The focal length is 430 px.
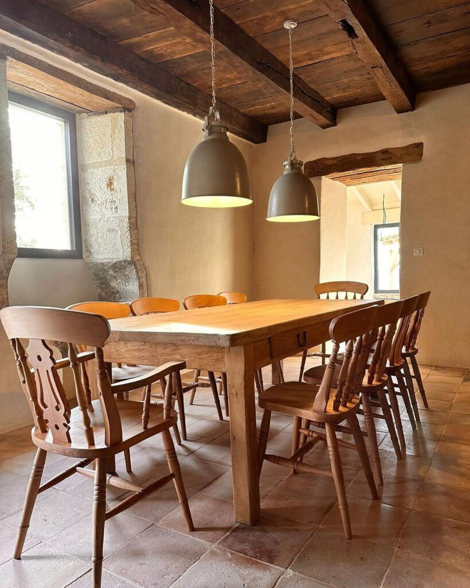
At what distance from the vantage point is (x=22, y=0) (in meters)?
2.72

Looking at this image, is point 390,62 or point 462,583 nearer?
point 462,583

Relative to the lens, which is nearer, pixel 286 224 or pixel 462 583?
pixel 462 583

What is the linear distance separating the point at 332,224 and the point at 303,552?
14.7 feet

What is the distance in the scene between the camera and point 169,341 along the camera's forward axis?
175 cm

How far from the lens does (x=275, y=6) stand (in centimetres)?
294

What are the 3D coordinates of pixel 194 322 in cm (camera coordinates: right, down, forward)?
(-20, 14, 211)

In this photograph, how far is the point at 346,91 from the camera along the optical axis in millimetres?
4473

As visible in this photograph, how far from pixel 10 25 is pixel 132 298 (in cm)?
214

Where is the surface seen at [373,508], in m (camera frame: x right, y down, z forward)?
(0.58, 0.90, 1.82)

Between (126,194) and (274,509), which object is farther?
(126,194)

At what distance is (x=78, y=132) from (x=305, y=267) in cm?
291

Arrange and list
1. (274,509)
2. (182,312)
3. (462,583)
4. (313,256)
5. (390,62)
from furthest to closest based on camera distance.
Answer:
(313,256) → (390,62) → (182,312) → (274,509) → (462,583)

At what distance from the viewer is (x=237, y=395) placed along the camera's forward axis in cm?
169

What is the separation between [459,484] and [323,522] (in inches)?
29.5

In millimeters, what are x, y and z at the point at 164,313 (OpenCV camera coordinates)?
(-434, 123, 2691)

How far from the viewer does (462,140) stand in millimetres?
4328

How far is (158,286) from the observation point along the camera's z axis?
13.4 ft

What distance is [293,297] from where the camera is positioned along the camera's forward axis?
5.38 meters

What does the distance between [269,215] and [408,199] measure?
2.13 meters

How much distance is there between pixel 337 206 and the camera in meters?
5.68

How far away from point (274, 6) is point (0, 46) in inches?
70.5

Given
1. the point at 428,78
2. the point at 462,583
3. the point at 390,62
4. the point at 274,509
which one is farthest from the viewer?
the point at 428,78
